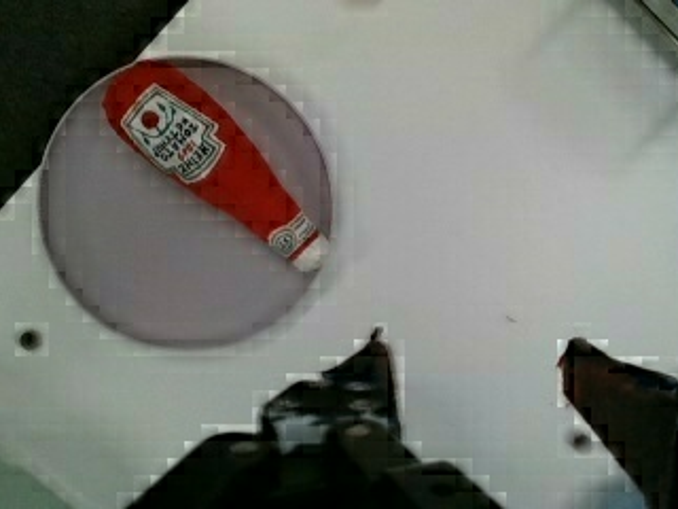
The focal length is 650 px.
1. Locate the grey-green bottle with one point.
Not in this picture.
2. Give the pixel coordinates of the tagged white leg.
Not in view.
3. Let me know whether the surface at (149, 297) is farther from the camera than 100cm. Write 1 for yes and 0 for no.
0
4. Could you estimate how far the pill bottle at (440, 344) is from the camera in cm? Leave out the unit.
Not in the image.
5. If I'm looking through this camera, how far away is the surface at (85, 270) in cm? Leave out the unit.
56.9
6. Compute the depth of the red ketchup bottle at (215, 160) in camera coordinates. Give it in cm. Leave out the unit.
53.5
